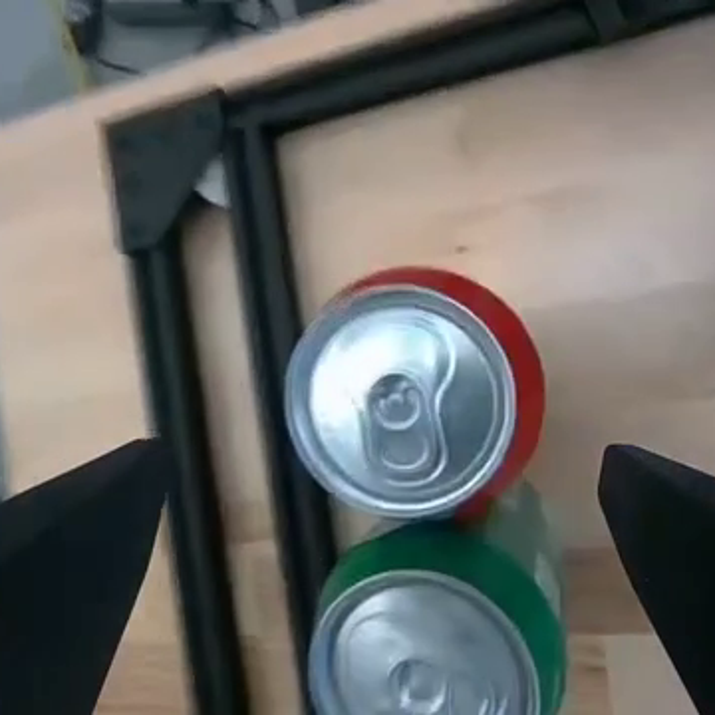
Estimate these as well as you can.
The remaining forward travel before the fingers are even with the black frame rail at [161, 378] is 17.9 centimeters.
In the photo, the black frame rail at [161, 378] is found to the left of the gripper.
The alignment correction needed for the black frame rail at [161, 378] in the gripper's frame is 8.6 centimeters left and 5.2 centimeters down.
